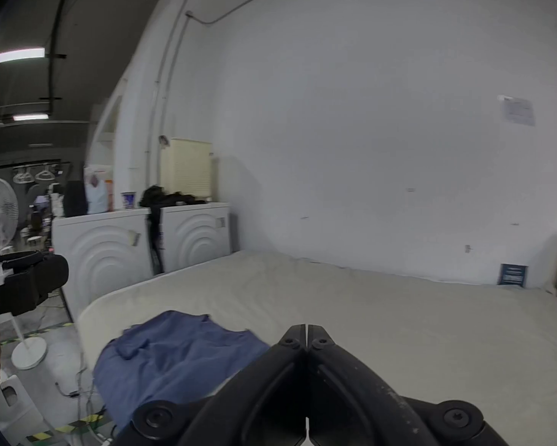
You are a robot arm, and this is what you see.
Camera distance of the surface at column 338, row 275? Around 101.7 centimeters
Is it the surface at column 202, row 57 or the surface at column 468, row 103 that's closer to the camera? The surface at column 468, row 103
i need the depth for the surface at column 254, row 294 Around 82.2 centimeters
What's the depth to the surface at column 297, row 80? Around 131.3 centimeters
